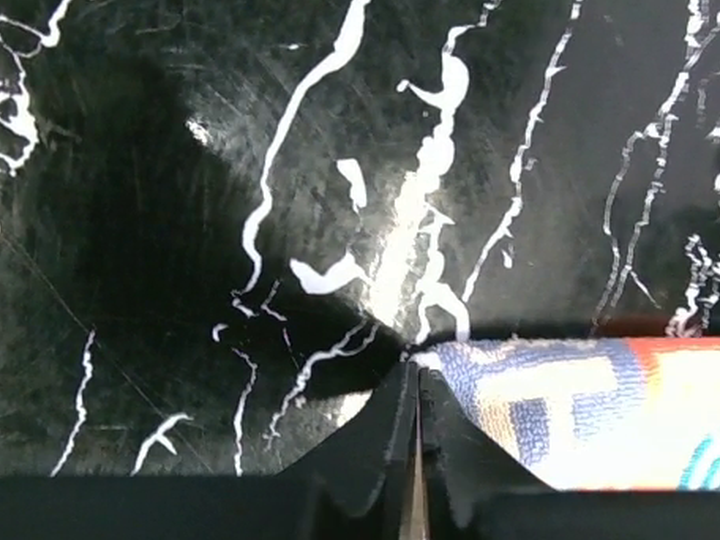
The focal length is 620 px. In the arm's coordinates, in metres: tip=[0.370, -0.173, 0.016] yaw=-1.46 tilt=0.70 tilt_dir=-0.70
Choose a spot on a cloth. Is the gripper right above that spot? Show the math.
Cloth: pixel (705, 411)
Where the gripper would land: (405, 374)
Offset right in the picture: about 0.103 m
Offset up in the picture: about -0.035 m
Picture right, in the arm's axes = (cos(yaw), sin(yaw)) = (cos(-1.46), sin(-1.46)) = (0.111, -0.994)
Picture up, in the arm's axes = (-sin(yaw), cos(yaw)) = (0.994, 0.111)
Move = offset right * picture right + offset up * picture up = 0.103 * (0.111, -0.994) + (-0.035) * (0.994, 0.111) = (-0.023, -0.106) m
Target = tip + move = (0.370, -0.173) + (-0.023, -0.106) = (0.347, -0.279) m
Distance to move = sqrt((-0.023)^2 + (-0.106)^2) = 0.108 m
Lined up (within 0.02 m)? 0.108 >= 0.02, so no
